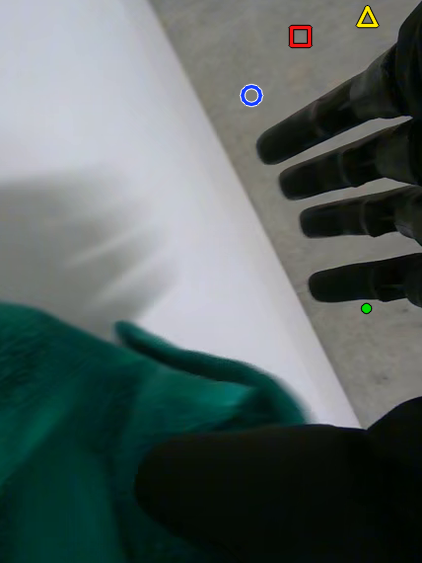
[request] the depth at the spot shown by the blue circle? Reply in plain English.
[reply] The spot shown by the blue circle sits about 601mm away.
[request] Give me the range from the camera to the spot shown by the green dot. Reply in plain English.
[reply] Roughly 668mm.
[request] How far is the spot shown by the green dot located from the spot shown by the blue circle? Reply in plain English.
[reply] My estimate is 396mm.
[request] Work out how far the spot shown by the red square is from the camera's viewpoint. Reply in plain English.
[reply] It's about 558mm away.
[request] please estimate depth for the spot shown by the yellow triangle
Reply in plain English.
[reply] The camera is 530mm from the spot shown by the yellow triangle.
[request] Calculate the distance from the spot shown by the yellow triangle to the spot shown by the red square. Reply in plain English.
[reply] 88mm or so.
